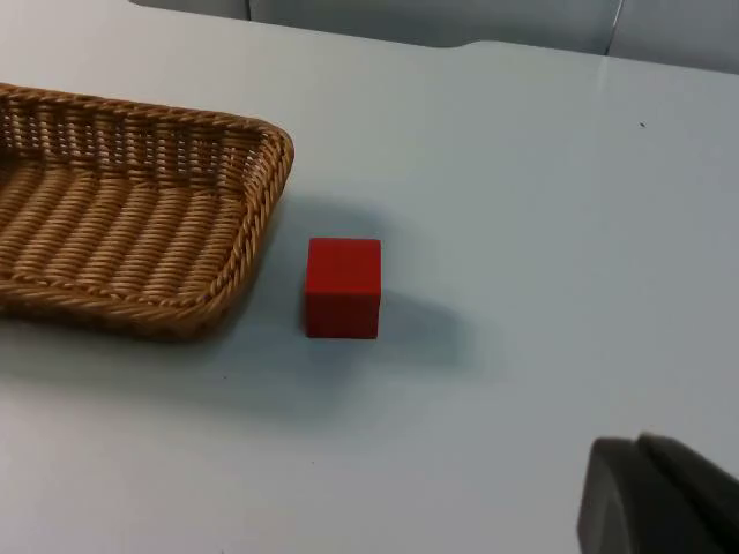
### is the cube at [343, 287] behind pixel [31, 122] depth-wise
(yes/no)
No

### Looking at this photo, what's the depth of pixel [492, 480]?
41.2 cm

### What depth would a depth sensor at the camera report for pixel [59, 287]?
44.6 cm

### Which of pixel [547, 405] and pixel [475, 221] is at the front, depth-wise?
Pixel [547, 405]

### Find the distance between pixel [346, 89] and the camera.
69.1 cm

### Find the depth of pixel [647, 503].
9.5 cm

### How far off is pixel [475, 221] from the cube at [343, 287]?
16.8 cm

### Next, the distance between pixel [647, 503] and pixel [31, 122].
59.1 cm

